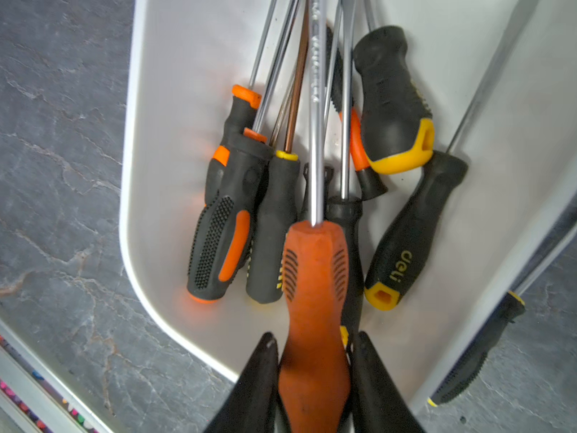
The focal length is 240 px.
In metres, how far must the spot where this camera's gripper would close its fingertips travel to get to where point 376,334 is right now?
0.062

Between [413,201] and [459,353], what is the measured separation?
0.214 ft

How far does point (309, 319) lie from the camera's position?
0.080 metres

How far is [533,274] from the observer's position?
0.149 metres

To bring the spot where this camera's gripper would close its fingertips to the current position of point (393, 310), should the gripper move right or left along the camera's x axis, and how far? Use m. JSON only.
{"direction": "right", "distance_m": 0.050}

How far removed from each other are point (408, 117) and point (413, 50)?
0.049 m

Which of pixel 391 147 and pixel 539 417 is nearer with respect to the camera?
pixel 391 147

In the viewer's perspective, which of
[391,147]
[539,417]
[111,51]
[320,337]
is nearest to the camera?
[320,337]

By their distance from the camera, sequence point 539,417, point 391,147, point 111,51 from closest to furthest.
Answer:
point 391,147, point 539,417, point 111,51

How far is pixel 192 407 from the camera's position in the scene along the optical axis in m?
0.204

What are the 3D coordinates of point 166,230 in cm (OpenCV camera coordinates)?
(-6.7, 0.7, 14.3)

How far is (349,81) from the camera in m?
0.118

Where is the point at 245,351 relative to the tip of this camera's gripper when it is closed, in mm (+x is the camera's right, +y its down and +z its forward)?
(-33, 22, 45)

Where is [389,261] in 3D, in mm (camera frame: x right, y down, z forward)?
(54, 22, 124)

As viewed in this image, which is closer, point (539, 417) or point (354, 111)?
point (354, 111)

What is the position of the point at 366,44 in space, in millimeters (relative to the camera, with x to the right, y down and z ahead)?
(37, -75, 109)

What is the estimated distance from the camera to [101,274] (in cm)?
21.8

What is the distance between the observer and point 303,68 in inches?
5.30

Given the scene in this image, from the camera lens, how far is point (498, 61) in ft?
0.347

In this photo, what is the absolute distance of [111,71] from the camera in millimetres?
212

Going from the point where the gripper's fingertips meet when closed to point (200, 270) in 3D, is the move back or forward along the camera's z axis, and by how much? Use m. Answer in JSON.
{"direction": "forward", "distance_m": 0.045}

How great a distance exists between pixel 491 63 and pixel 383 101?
0.060 metres

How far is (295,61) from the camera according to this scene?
0.140m

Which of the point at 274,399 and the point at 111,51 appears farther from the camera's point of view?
the point at 111,51

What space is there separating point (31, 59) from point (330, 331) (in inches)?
12.64

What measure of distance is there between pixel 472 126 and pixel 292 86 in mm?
98

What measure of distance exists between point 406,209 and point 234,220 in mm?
92
